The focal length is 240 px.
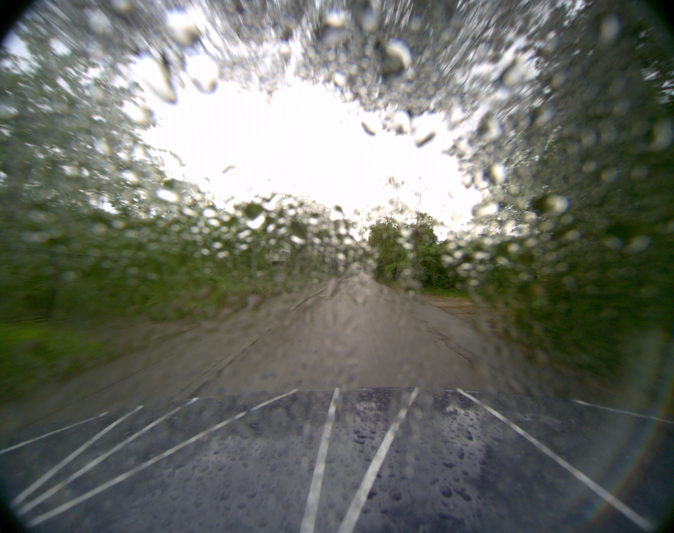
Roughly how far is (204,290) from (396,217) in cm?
1808

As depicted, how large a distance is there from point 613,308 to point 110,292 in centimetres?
1000

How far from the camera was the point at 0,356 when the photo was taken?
8.87 ft

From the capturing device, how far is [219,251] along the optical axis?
37.7 feet

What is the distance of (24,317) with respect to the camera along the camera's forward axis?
510 centimetres

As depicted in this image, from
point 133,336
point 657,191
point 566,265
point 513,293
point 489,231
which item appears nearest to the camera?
point 657,191

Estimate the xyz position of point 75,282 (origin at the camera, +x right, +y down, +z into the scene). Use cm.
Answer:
(-696, 35, 628)

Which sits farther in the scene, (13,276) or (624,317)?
(13,276)

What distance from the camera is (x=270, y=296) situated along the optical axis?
10.0 meters

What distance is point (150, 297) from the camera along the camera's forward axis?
6.61 metres

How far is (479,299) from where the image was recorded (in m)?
12.4

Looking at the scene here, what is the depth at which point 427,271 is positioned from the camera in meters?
13.6

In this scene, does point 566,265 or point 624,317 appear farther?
point 566,265

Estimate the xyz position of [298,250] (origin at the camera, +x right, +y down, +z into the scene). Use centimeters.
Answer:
(-354, -165, 2125)

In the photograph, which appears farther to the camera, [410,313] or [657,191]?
[410,313]

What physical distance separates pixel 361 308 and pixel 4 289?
31.4ft

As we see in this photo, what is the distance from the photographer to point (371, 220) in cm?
2320

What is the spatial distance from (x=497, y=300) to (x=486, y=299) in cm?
42

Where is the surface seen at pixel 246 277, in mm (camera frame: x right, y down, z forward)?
(-4568, 391, 11743)

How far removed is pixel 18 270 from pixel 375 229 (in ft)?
67.5

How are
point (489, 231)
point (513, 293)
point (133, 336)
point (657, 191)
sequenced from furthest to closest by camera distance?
point (489, 231) > point (513, 293) > point (133, 336) > point (657, 191)

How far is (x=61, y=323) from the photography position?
5122mm

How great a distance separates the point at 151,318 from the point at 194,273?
243 centimetres
